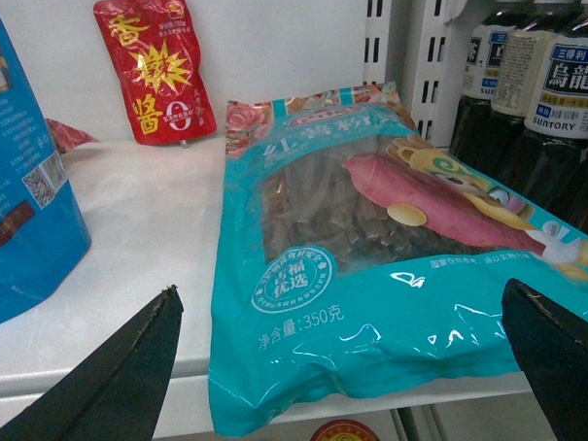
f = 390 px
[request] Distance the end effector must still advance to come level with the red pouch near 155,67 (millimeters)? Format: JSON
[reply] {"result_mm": 360}
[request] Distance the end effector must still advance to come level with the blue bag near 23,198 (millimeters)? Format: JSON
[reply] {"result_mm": 112}
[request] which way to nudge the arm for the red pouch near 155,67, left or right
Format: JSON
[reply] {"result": "left"}
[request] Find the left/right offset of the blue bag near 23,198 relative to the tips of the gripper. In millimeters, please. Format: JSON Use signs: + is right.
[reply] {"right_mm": -160}
